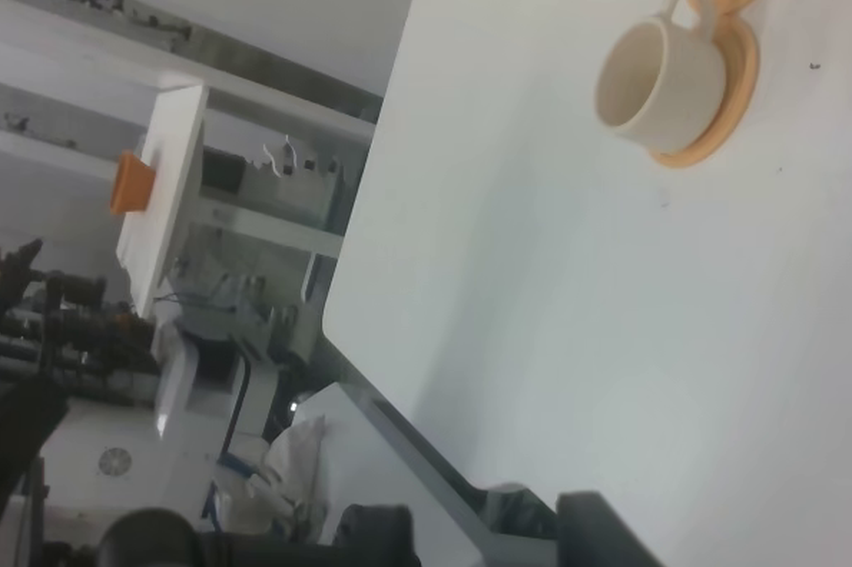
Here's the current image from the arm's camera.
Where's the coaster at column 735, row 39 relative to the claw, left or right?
right

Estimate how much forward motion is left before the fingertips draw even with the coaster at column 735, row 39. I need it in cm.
28.9 centimeters

